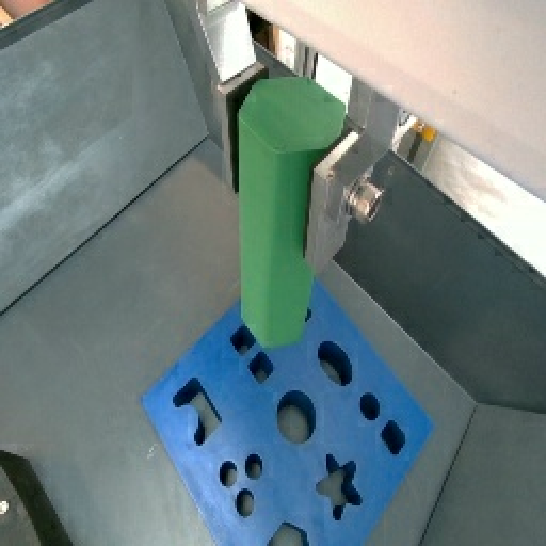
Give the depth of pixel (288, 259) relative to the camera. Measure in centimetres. 14.2 cm.
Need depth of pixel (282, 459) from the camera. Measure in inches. 13.4 in.
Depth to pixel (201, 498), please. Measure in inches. 12.7 in.
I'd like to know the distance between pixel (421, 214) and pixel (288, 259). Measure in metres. 0.299 m.
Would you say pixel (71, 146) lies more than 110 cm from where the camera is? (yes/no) No.
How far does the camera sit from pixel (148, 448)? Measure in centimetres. 38.5 cm.
